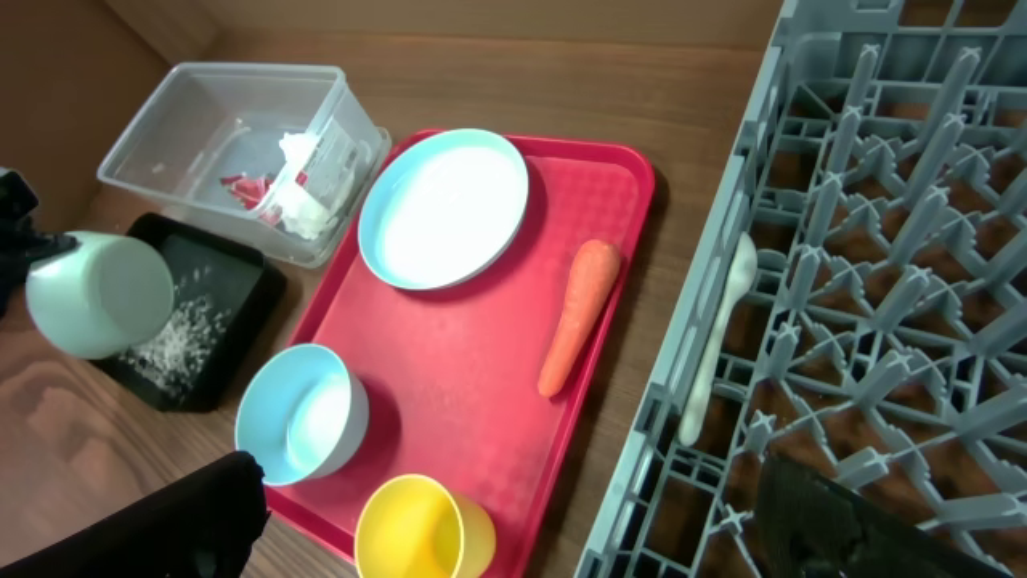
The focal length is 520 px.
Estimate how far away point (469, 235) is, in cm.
50.3
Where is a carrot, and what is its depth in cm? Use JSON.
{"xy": [597, 259], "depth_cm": 40.7}
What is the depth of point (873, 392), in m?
0.303
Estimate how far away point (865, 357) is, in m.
0.333
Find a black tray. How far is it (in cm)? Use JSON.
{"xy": [230, 283], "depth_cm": 59.6}
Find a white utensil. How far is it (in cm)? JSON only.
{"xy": [743, 262], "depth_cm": 36.0}
